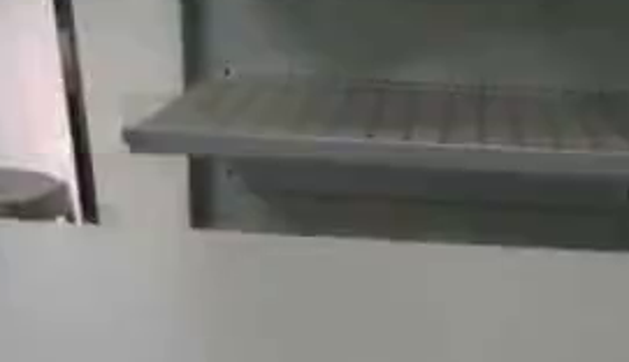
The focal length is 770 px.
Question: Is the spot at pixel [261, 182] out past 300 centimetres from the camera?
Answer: no

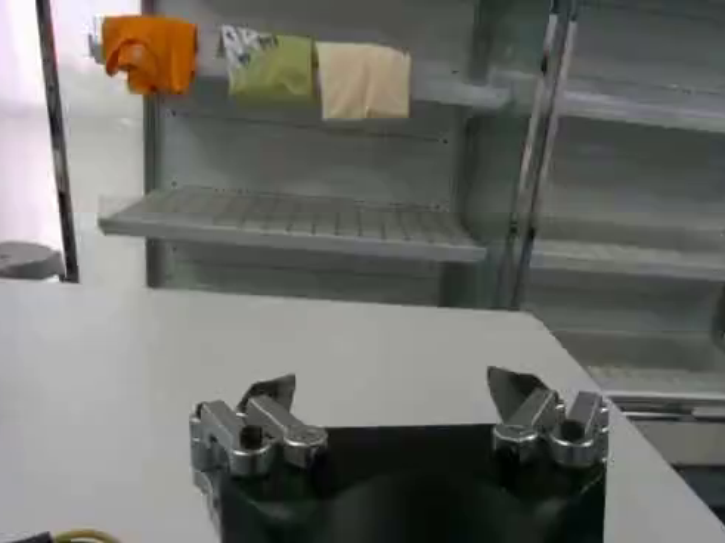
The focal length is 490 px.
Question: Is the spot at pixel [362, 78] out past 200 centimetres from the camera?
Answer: no

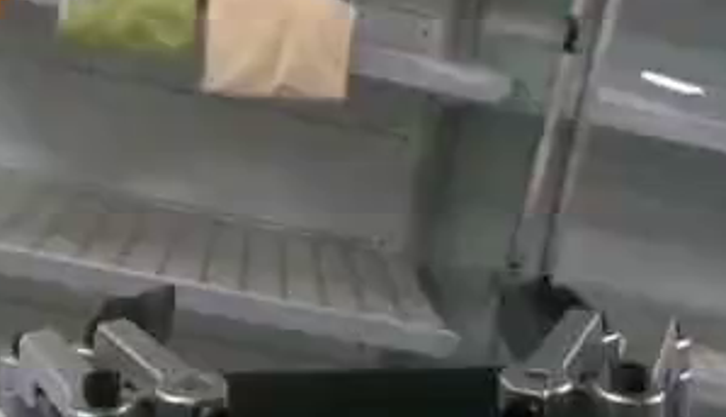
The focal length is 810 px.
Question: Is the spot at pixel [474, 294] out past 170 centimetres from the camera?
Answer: no

